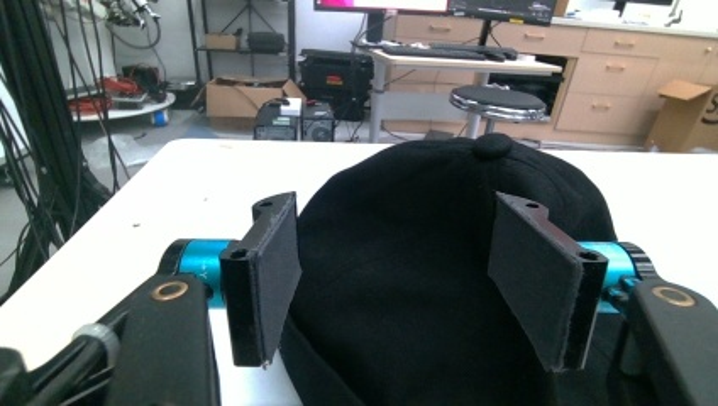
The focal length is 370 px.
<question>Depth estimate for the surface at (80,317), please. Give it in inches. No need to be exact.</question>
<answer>8 in</answer>
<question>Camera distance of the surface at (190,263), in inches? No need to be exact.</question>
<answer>3 in</answer>
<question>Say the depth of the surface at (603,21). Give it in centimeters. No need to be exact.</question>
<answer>260 cm</answer>
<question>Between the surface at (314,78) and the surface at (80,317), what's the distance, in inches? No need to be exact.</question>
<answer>108 in</answer>
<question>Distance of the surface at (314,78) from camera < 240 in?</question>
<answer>yes</answer>
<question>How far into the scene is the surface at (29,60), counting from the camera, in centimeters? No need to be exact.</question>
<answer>91 cm</answer>
